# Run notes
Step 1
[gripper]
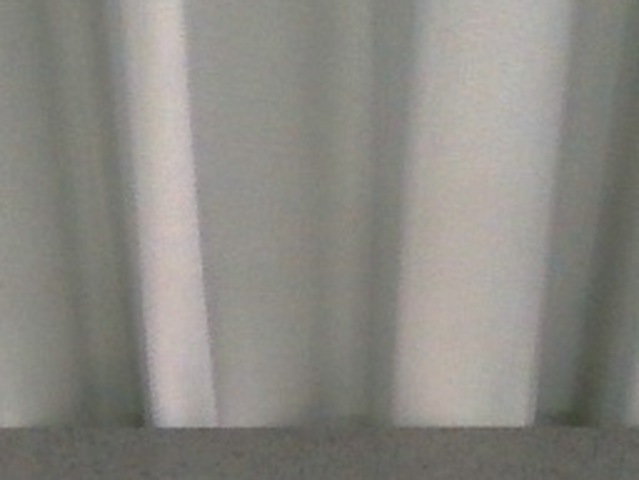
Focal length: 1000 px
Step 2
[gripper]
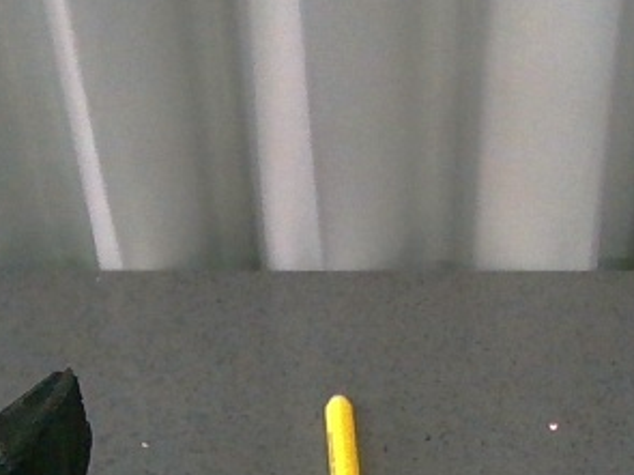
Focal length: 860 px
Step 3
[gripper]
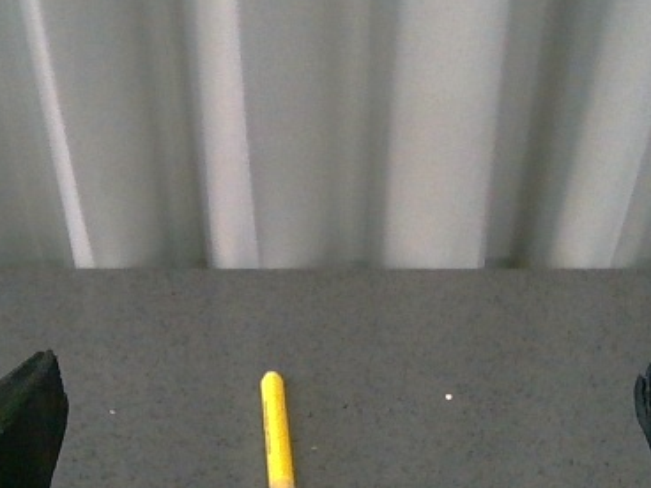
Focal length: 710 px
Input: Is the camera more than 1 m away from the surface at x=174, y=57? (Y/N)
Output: N
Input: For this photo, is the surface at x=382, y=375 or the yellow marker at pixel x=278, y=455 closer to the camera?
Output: It's the yellow marker at pixel x=278, y=455.
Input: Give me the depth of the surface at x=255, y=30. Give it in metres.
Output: About 0.534 m from the camera.
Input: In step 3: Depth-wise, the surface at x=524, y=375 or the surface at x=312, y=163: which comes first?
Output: The surface at x=524, y=375 sits closer.
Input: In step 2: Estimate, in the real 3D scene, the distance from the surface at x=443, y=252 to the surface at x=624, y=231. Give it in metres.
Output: Straight line: 0.147 m.
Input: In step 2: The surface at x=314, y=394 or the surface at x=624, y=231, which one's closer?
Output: The surface at x=314, y=394 is closer.
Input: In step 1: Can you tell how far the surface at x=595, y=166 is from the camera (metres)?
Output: 0.628 m.
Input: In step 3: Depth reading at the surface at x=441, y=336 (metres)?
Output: Depth: 0.573 m.
